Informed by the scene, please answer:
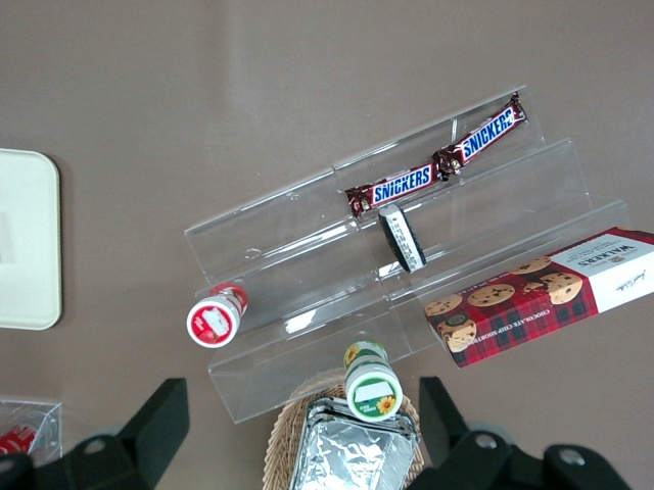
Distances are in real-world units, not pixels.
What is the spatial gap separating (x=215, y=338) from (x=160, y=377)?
26.2 cm

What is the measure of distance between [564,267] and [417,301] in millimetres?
152

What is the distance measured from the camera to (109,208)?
1.861 ft

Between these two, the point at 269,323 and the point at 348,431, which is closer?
the point at 348,431

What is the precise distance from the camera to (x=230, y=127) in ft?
1.83

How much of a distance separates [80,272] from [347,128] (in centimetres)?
43.0

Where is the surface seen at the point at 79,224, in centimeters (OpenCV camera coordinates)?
(-35.5, -2.5, 57.0)

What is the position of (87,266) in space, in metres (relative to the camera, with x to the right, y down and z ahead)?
(-0.349, 0.035, 0.579)

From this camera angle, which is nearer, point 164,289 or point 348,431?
point 348,431

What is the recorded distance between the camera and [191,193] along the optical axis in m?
0.57

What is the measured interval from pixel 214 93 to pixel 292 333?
341 mm

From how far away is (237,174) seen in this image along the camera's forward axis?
56.4 centimetres

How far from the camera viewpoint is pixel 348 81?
554 millimetres

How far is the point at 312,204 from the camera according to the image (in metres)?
0.57

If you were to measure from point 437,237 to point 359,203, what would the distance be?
0.482 ft

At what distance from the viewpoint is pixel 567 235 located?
565 mm

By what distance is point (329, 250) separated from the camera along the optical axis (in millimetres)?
580

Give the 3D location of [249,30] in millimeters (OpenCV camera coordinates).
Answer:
(-111, -283, 543)

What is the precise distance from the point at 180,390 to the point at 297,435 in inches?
19.91

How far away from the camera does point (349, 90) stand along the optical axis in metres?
0.56
